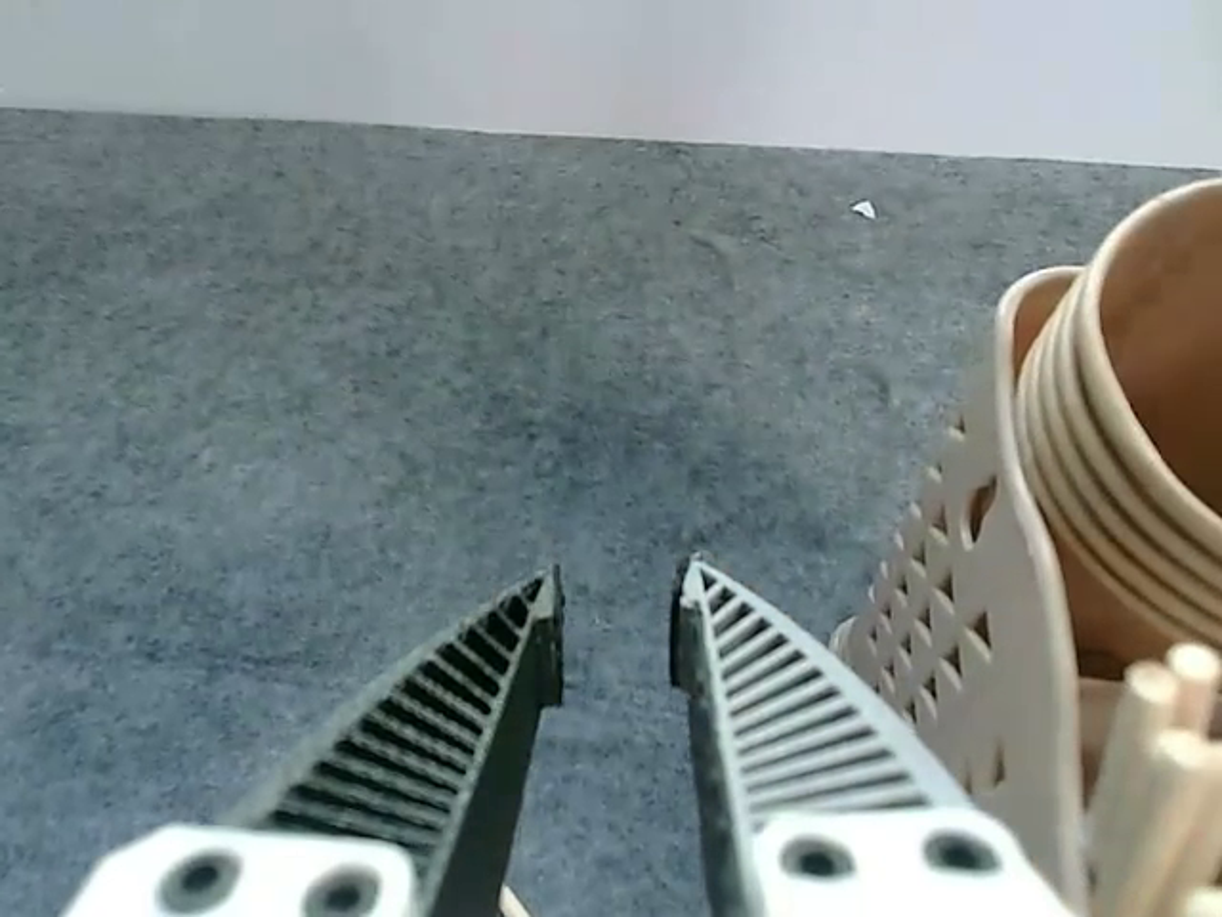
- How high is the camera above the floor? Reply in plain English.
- The lens's height over the floor is 0.269 m.
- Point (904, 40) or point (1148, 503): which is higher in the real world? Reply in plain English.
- Of point (904, 40) and point (1148, 503), point (1148, 503) is higher.
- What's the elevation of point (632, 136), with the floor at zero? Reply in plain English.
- Relative to the floor, the height of point (632, 136) is 0.000 m.
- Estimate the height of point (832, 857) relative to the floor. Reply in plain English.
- Relative to the floor, the height of point (832, 857) is 0.186 m.
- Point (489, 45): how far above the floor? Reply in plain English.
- Point (489, 45) is 0.043 m above the floor.
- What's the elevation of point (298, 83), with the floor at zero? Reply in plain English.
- Point (298, 83) is 0.019 m above the floor.
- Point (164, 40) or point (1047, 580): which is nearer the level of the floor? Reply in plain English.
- The one that's lower is point (164, 40).
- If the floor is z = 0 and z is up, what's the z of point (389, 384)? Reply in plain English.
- Point (389, 384) is 0.000 m above the floor.
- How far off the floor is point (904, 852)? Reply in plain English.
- Measured up from the floor, point (904, 852) is at 0.188 m.
